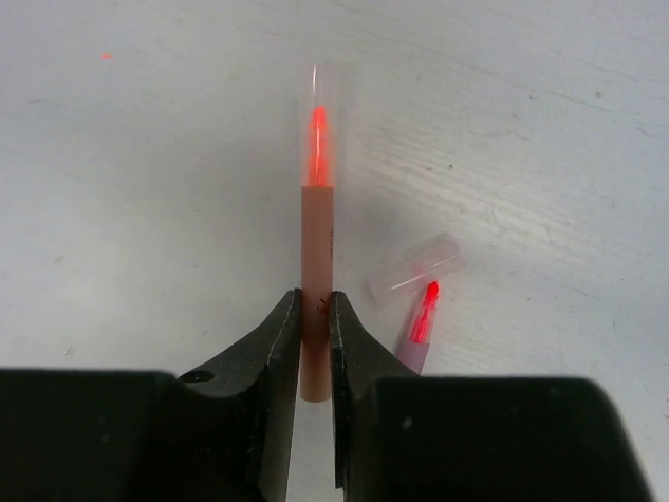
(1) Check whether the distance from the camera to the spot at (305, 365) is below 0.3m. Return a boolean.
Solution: True
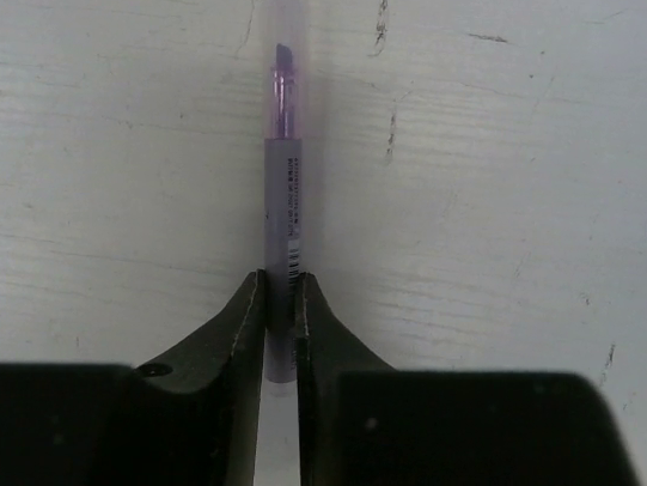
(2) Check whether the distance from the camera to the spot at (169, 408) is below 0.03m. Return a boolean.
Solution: False
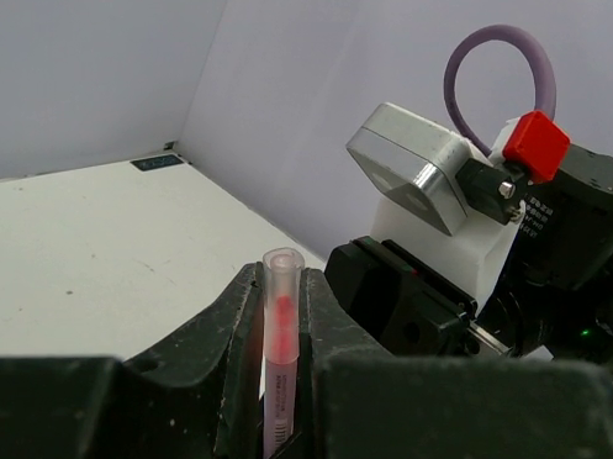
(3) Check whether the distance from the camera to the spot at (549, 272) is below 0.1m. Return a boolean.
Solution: False
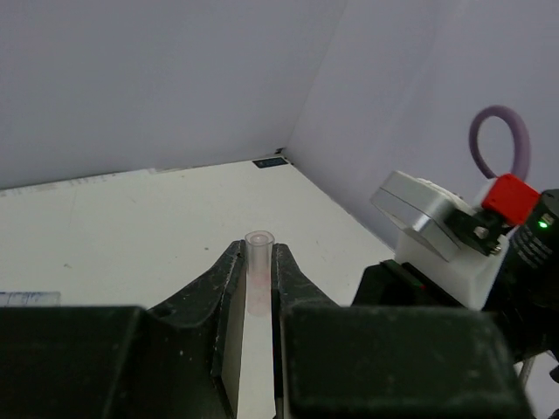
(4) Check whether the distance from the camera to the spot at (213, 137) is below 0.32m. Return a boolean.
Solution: False
